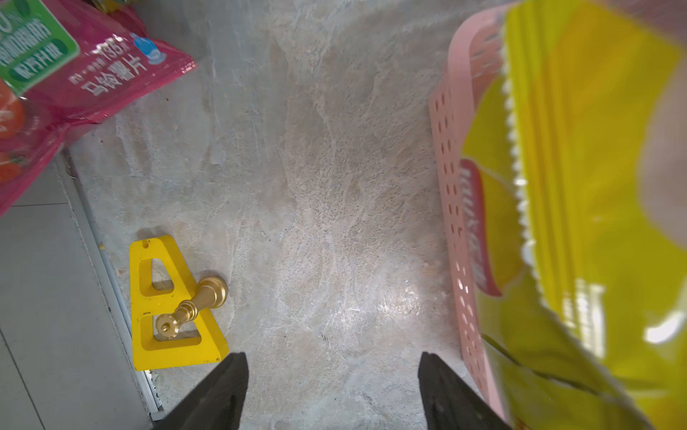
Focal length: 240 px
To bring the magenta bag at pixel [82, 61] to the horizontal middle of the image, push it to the right.
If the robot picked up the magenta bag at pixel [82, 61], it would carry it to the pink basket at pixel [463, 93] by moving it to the right in the frame.
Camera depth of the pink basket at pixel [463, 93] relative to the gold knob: closer.
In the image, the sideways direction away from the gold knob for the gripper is right.
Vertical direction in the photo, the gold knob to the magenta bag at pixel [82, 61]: up.
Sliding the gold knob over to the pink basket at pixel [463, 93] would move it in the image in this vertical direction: up.
